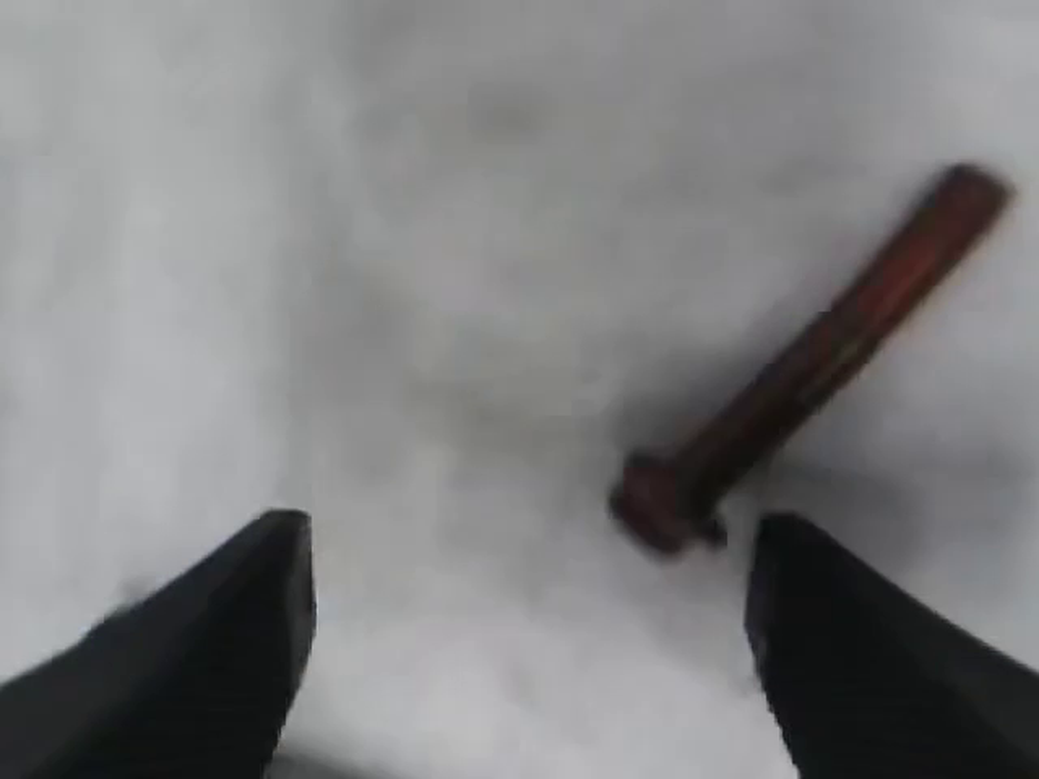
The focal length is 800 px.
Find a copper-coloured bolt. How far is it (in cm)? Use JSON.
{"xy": [812, 357], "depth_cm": 12.2}
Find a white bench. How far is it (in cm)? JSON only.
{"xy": [406, 195], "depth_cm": 13.5}
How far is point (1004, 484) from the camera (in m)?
0.120
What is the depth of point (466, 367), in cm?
13.7
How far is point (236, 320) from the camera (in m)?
0.146
